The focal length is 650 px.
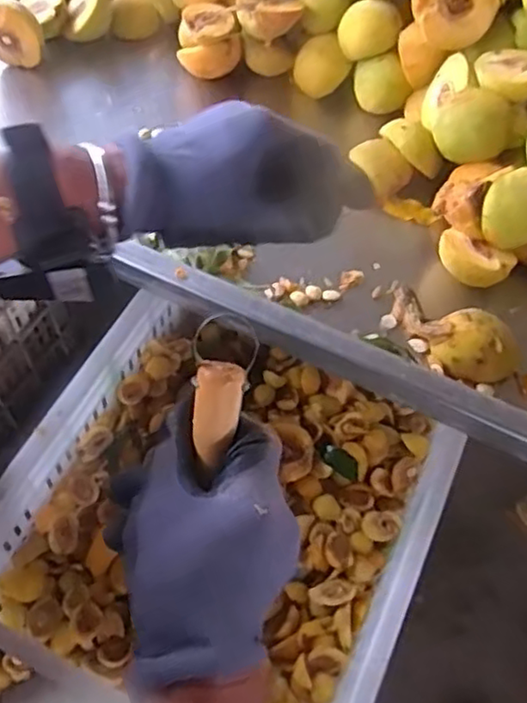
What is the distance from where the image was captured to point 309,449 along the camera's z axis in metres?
0.727

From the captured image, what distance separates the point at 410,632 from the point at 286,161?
66.0cm

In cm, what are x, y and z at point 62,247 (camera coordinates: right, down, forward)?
(-11.6, -6.0, 36.3)

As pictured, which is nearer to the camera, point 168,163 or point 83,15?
point 168,163

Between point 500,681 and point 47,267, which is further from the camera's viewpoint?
point 500,681

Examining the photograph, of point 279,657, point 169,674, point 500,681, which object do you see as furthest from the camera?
point 500,681

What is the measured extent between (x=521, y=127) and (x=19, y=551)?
2.036 feet

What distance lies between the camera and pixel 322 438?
74.8 cm

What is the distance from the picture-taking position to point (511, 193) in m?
0.543

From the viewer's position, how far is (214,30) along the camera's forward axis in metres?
0.666

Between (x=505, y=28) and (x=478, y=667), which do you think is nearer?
(x=505, y=28)

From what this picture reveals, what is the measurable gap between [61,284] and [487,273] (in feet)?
1.129

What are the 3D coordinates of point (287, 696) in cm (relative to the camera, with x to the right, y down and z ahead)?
(2.0, 32.8, 63.1)

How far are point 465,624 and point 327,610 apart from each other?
242mm

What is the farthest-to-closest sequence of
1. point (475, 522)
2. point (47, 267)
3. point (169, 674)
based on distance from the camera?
point (475, 522)
point (47, 267)
point (169, 674)

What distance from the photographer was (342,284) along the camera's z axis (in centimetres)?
56.3

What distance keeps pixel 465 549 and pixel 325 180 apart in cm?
64.8

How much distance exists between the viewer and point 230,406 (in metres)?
0.311

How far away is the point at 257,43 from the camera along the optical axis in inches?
27.27

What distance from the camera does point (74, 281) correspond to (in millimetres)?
378

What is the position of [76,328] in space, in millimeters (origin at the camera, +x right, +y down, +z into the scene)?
(-266, -33, 897)

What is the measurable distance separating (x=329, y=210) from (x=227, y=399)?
13.8 centimetres

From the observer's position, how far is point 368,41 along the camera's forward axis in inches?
25.62
